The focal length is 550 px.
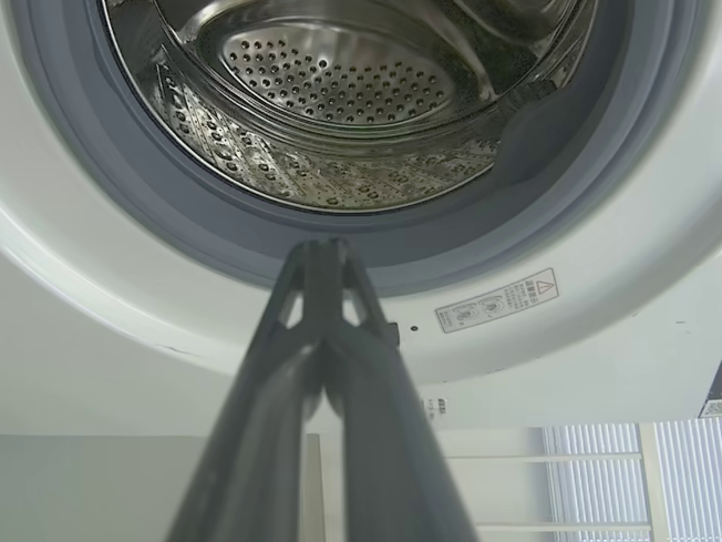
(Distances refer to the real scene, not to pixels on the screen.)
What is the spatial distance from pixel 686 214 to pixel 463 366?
175 millimetres

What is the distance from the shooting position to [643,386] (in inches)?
15.70

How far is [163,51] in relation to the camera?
0.628 meters

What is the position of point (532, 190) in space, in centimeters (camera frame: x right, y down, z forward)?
(10.3, -4.9, 33.3)

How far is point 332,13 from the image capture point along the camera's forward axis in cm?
63.2

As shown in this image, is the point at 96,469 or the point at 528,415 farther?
the point at 96,469

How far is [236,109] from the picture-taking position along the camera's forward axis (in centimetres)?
68.4

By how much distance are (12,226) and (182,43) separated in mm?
395

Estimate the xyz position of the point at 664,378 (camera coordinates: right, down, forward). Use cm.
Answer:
(20.9, 7.3, 39.3)

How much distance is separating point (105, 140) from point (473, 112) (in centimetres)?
51.8

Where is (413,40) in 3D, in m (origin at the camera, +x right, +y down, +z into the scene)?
(0.064, -0.282, 0.650)

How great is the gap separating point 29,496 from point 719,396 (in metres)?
0.742

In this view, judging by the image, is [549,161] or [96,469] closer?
[549,161]

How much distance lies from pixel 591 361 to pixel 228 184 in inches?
11.30

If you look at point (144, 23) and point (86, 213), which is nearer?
point (86, 213)

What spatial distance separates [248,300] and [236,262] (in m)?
0.037

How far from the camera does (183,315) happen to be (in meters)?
0.407

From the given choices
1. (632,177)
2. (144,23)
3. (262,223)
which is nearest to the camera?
(632,177)

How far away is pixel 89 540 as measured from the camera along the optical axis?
2.564ft

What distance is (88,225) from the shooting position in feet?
1.180

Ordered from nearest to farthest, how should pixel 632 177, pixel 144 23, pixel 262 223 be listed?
pixel 632 177, pixel 262 223, pixel 144 23

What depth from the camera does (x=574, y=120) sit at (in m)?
0.313

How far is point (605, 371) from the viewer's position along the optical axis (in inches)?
15.40
